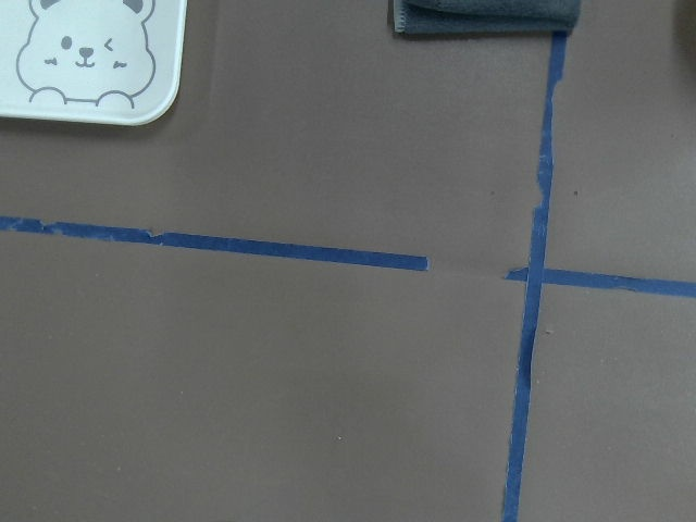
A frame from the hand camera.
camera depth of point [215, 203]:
353 millimeters
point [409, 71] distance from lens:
346 millimeters
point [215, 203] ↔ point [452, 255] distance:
169 millimeters
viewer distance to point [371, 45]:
348 millimeters
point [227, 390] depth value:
351 millimeters
